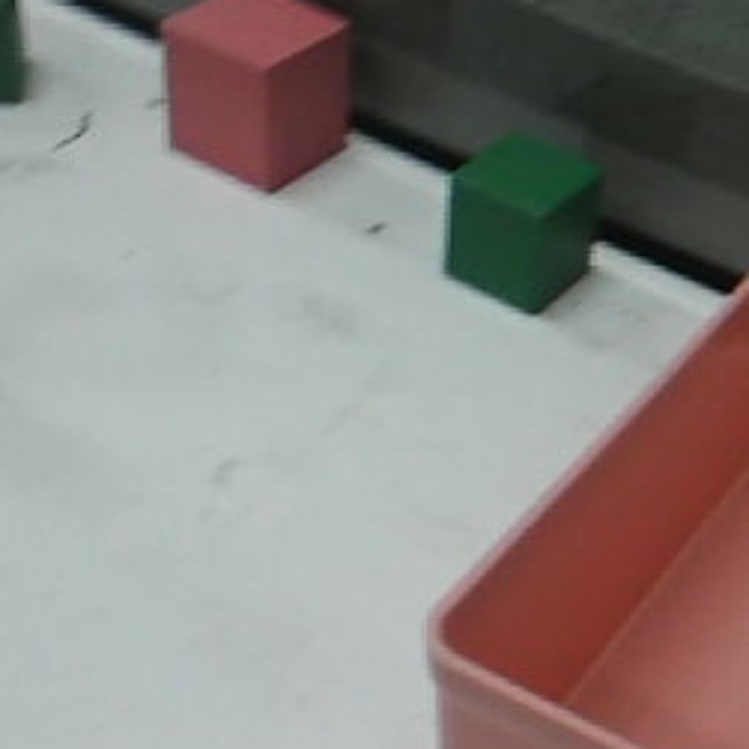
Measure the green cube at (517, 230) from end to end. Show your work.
True span ≈ 6.8 cm
Edge pixels: (501, 299), (538, 142)
Span in pixels = √((538 - 501)² + (299 - 142)²) = 161 px
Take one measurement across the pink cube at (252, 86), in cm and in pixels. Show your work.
True span ≈ 8.0 cm
Edge pixels: (168, 86), (347, 86)
Span in pixels = 347 - 168 = 179 px
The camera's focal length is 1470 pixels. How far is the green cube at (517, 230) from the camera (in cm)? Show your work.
Distance = focal length × true span / span in pixels = 1470 × 6.8 / 161 = 62.1 cm
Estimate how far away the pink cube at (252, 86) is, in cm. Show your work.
Distance = focal length × true span / span in pixels = 1470 × 8.0 / 179 = 65.7 cm
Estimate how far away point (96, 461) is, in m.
0.536
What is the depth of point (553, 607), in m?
0.431
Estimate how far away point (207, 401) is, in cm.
56.8
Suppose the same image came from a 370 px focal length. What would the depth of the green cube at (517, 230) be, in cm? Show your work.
Distance = focal length × true span / span in pixels = 370 × 6.8 / 161 = 15.6 cm
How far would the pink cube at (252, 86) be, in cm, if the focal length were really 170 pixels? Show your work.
Distance = focal length × true span / span in pixels = 170 × 8.0 / 179 = 7.6 cm
